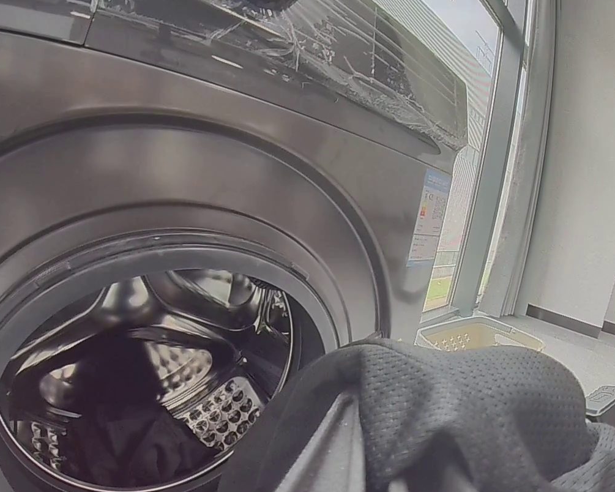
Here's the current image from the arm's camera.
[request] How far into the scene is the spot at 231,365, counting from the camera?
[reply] It's roughly 0.60 m from the lens.
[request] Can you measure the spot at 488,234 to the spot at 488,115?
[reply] Close to 0.81 m.
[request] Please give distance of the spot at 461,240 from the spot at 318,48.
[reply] Close to 1.98 m.
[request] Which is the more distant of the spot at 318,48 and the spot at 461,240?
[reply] The spot at 461,240 is more distant.
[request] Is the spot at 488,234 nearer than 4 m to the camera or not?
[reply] Yes
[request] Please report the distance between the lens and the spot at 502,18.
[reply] Somewhere near 1.53 m.
